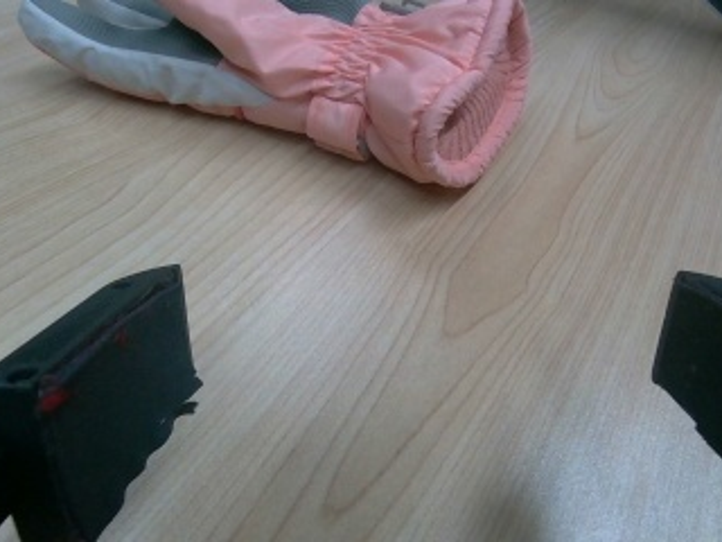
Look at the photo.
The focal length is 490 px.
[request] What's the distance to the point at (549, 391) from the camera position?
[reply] Approximately 5.2 in
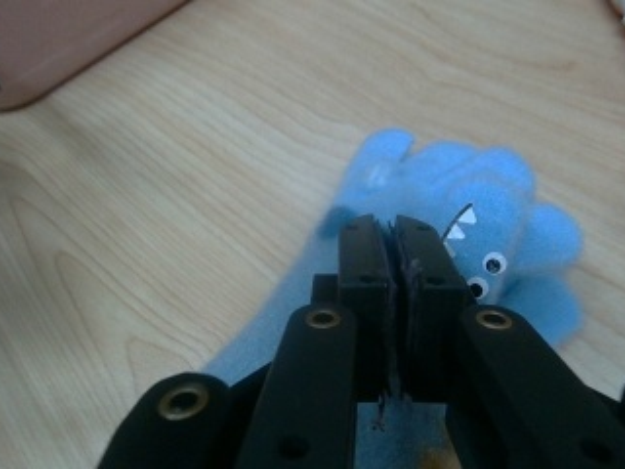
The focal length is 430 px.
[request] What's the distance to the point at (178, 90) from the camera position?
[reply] Approximately 9.3 in
